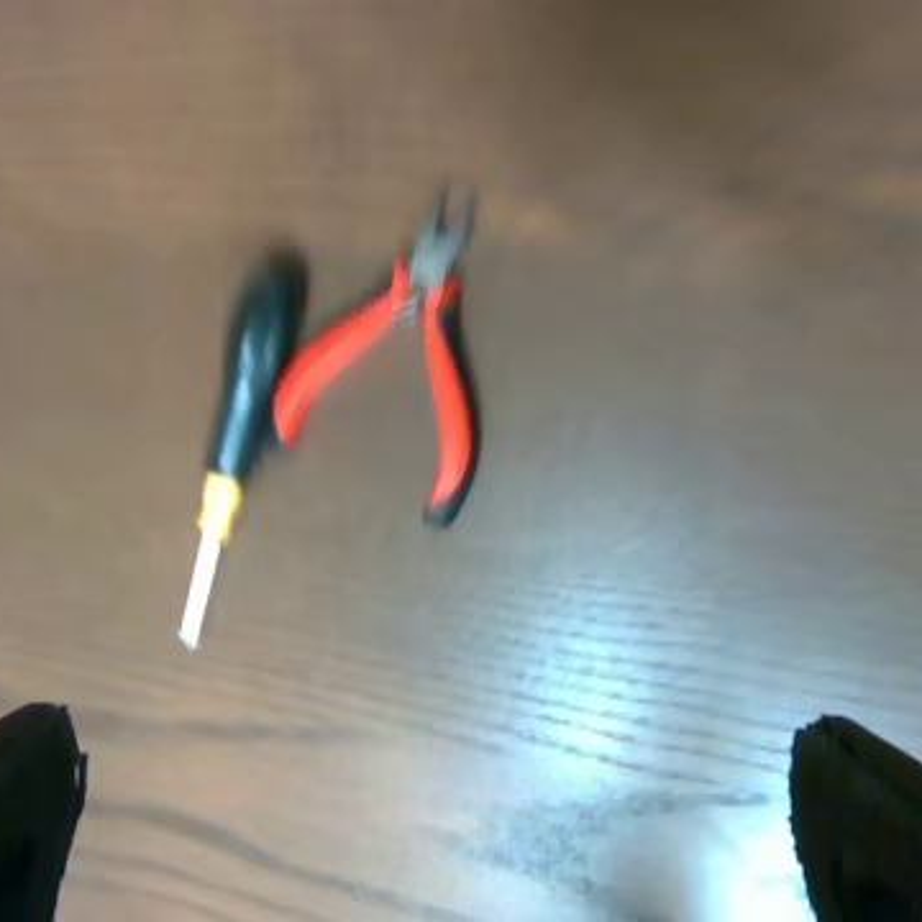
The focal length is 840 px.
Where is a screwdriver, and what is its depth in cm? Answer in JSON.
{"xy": [265, 329], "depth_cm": 28.2}
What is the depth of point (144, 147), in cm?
30.4
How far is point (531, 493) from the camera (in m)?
0.283
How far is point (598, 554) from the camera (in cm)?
28.0
